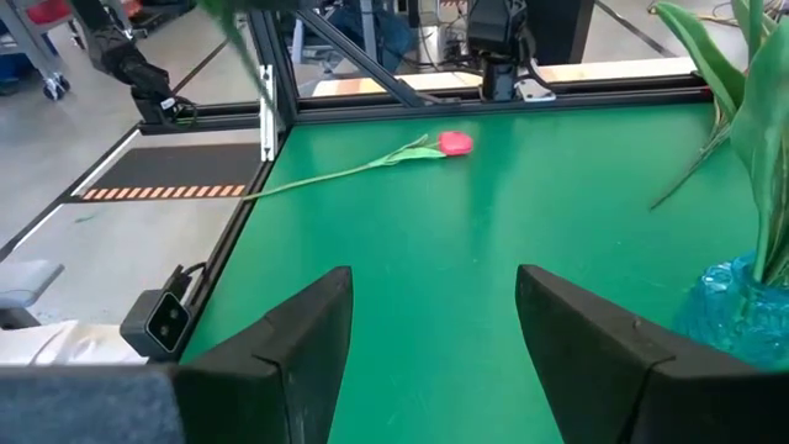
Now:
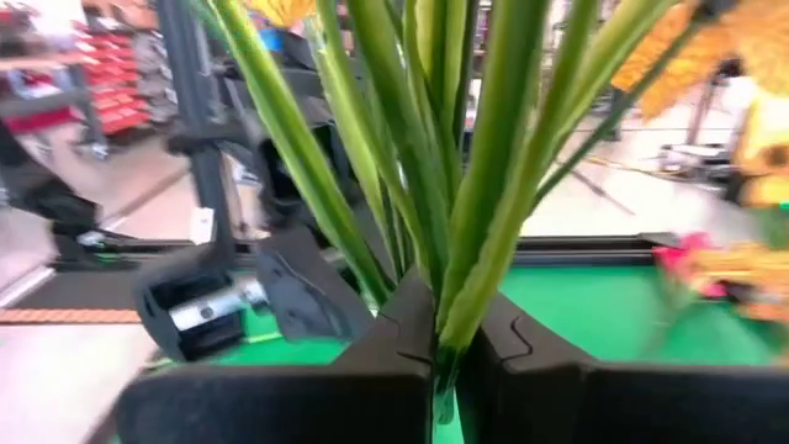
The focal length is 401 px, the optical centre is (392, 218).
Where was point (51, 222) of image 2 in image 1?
[130, 87]
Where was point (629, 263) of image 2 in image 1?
[683, 101]
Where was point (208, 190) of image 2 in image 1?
[266, 48]
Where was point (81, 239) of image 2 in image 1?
[158, 104]
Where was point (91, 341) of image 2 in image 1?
[167, 213]
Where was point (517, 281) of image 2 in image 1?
[566, 122]
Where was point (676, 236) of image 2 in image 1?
[740, 70]
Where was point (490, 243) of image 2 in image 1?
moved
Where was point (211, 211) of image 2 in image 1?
[270, 66]
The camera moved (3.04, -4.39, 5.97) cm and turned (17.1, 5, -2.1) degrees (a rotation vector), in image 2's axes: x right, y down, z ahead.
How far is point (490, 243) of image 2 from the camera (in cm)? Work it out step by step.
Match in image 1: it moved, so can't triangulate
Depth by eye ~ 7.2 cm
